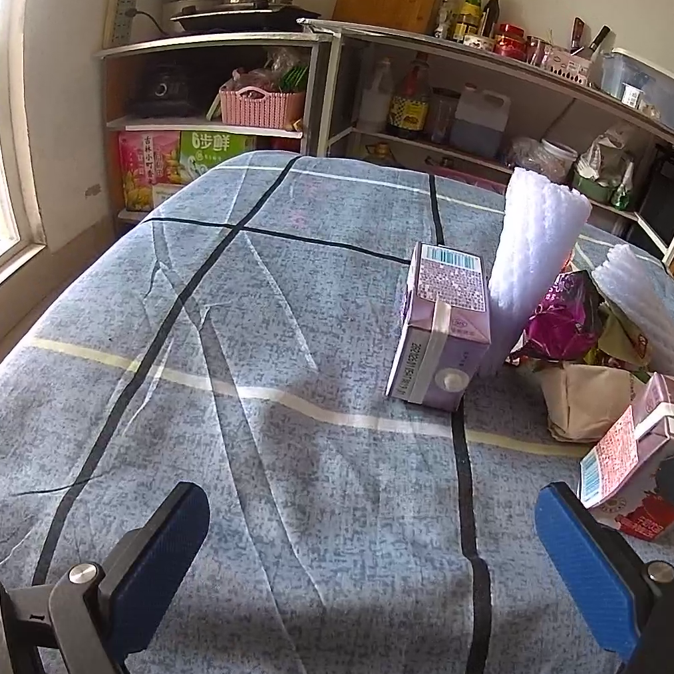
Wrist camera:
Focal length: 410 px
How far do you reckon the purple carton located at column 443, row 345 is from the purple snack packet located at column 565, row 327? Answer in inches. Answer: 2.5 inches
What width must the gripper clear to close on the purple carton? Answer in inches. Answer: 1.5 inches
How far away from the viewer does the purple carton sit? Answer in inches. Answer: 6.7 inches
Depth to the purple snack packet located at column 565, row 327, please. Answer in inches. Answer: 7.1 inches
